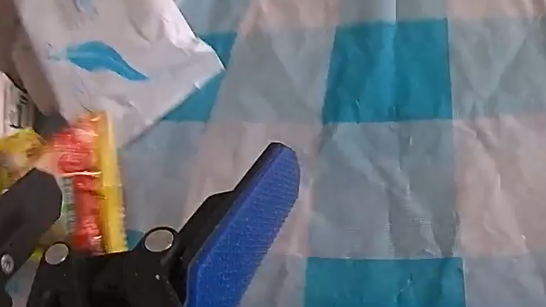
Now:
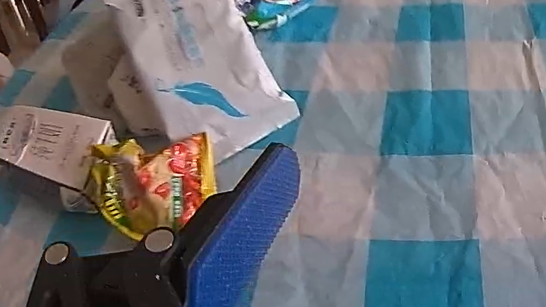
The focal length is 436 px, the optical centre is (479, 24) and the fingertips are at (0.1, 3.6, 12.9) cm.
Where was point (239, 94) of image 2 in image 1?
[140, 51]
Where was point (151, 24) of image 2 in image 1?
out of view
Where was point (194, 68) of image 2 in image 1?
[87, 23]
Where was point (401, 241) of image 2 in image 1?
[350, 260]
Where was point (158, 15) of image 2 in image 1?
out of view
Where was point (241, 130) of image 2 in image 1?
[149, 98]
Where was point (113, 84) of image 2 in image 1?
[16, 55]
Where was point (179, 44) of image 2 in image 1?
out of view
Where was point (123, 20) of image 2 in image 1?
out of view
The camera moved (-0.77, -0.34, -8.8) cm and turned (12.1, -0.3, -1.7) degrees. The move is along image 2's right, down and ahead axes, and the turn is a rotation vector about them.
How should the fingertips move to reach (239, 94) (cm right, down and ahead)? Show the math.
Same point in image 1: (140, 51)
Lens distortion: too large to triangulate
Depth by eye ≈ 23.9 cm
Right of the camera ≈ -15.0 cm
Down from the camera ≈ 4.4 cm
From the fingertips = (right, down, depth) − fingertips = (-15.0, 4.4, 23.9) − (0.1, 3.6, 12.9) = (-15.1, 0.8, 11.0) cm
If I closed now, would that point be between the fingertips? no
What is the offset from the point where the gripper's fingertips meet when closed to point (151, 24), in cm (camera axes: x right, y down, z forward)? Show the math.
Same point in image 1: out of view, so can't triangulate
Depth by eye ≈ 22.6 cm
Right of the camera ≈ -21.6 cm
Down from the camera ≈ 0.0 cm
From the fingertips = (right, down, depth) − fingertips = (-21.6, 0.0, 22.6) − (0.1, 3.6, 12.9) = (-21.7, -3.6, 9.7) cm
If I closed now, would that point be between the fingertips? no
